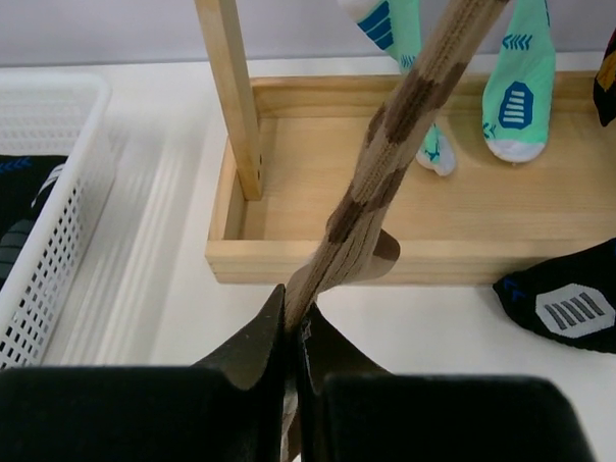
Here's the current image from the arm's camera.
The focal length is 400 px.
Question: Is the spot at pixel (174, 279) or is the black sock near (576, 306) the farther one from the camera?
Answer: The spot at pixel (174, 279)

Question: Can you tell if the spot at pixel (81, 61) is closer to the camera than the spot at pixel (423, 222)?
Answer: No

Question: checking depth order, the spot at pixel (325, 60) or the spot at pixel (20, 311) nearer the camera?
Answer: The spot at pixel (20, 311)

